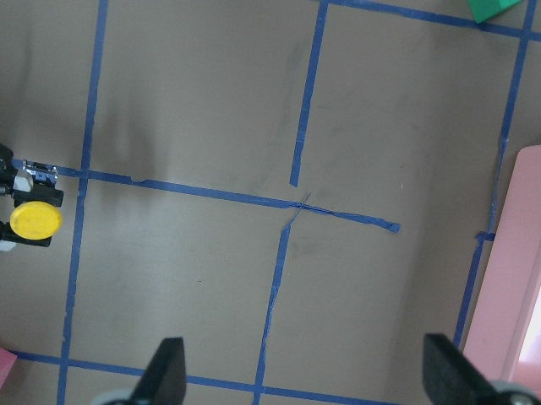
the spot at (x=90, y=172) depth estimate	45.4 cm
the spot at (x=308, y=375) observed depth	48.7 cm
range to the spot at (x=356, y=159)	45.7 cm
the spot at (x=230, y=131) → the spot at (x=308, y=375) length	31.4 cm
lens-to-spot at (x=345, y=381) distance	48.9 cm
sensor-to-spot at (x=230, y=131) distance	45.2 cm
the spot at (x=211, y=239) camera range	46.5 cm
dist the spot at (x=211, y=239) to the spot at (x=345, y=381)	24.4 cm
